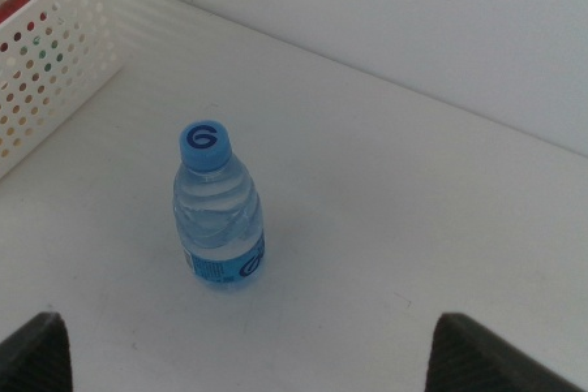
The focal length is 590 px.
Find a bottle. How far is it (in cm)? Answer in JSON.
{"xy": [219, 210], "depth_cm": 38.6}
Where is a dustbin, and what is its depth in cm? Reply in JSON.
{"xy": [22, 85], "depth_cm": 53.1}
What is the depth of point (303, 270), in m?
0.486
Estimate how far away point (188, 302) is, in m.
0.478
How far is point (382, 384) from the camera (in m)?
0.428
